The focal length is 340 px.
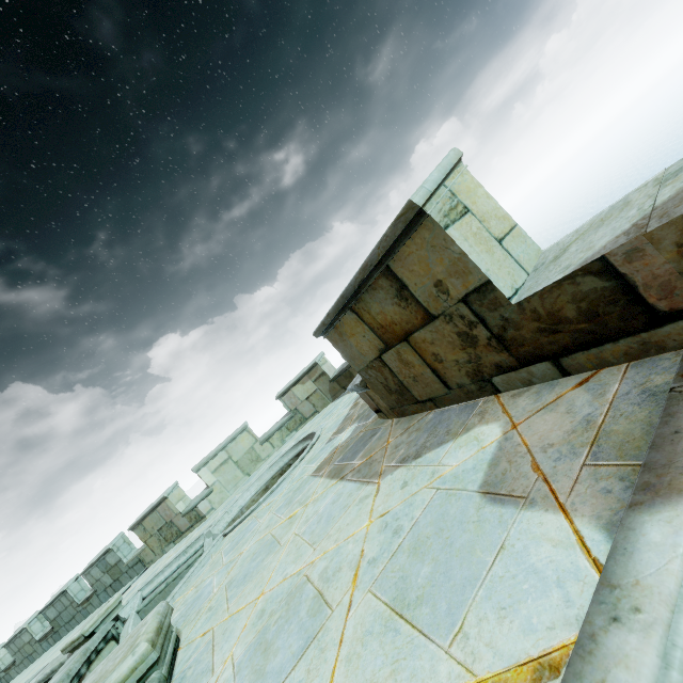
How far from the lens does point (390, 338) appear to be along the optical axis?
320 cm

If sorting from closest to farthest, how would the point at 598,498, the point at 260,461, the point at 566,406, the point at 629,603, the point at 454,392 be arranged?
the point at 629,603
the point at 598,498
the point at 566,406
the point at 454,392
the point at 260,461

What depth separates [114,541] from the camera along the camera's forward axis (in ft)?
40.1

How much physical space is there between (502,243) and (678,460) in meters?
1.53

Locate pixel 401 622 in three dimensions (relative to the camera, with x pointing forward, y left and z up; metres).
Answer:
(1.49, -0.26, -1.23)

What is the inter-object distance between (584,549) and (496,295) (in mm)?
1377

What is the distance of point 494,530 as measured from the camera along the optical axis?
60.1 inches

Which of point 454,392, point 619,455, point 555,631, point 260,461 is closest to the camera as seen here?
point 555,631

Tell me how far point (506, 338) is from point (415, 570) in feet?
4.84

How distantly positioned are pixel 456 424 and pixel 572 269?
1.48 metres

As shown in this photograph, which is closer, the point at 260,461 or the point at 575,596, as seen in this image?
the point at 575,596

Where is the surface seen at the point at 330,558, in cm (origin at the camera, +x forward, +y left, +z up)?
(246, 8, -157)

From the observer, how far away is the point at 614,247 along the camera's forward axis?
5.07ft

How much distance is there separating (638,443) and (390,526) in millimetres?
1460

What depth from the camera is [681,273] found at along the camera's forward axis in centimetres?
142

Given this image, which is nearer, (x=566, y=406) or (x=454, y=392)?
(x=566, y=406)

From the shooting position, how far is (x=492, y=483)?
71.1 inches

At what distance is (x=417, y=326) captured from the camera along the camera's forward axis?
2.81m

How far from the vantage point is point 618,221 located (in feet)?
5.55

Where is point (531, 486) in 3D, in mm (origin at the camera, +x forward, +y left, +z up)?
(1582, -882, -670)

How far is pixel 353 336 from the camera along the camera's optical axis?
12.0 ft

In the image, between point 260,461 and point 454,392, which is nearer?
point 454,392

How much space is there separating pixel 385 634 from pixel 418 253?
82.4 inches
